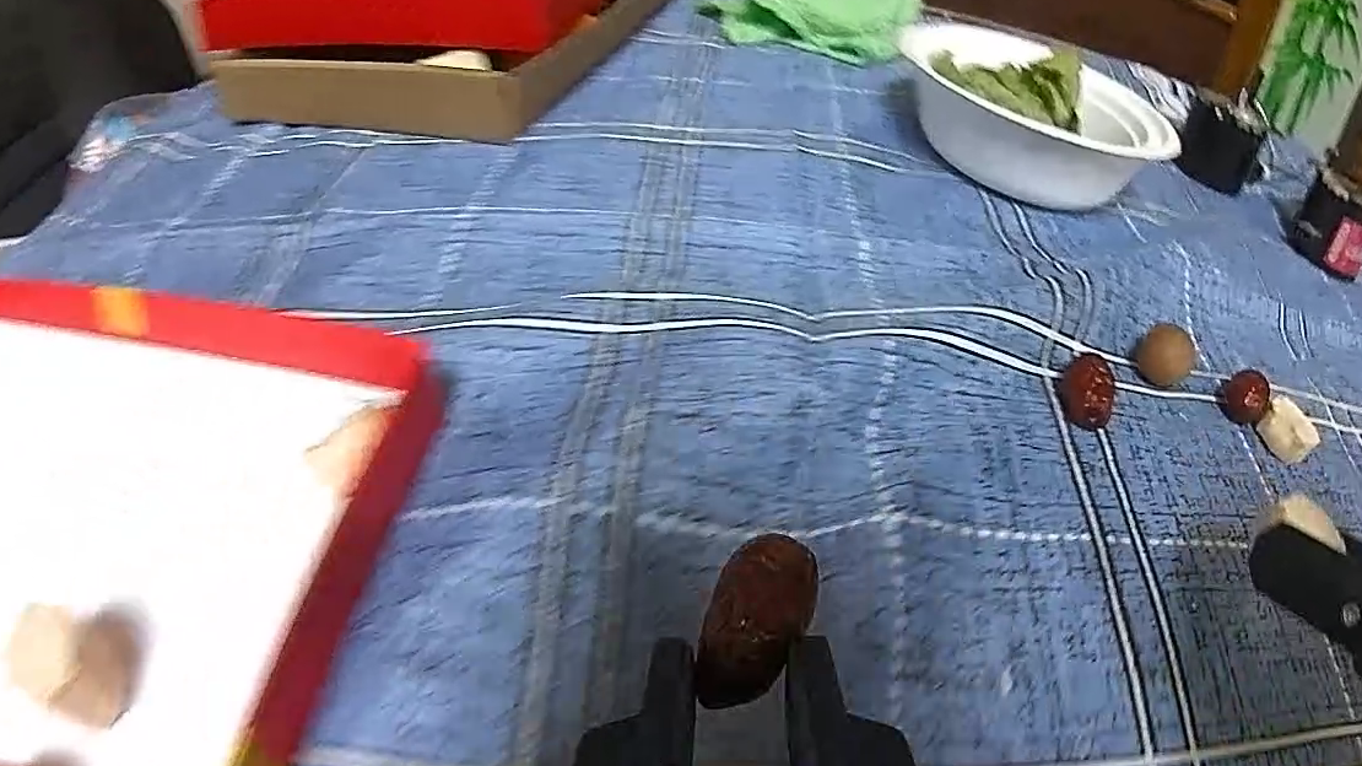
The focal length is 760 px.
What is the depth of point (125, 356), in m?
0.210
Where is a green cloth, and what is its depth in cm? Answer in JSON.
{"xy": [815, 12], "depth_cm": 42.9}
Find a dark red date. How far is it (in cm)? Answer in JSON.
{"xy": [756, 615], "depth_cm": 12.1}
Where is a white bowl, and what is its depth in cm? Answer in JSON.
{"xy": [1022, 161], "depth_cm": 30.5}
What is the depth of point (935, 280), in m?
0.274
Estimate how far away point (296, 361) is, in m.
0.206
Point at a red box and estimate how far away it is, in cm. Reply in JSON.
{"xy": [374, 12], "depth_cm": 31.0}
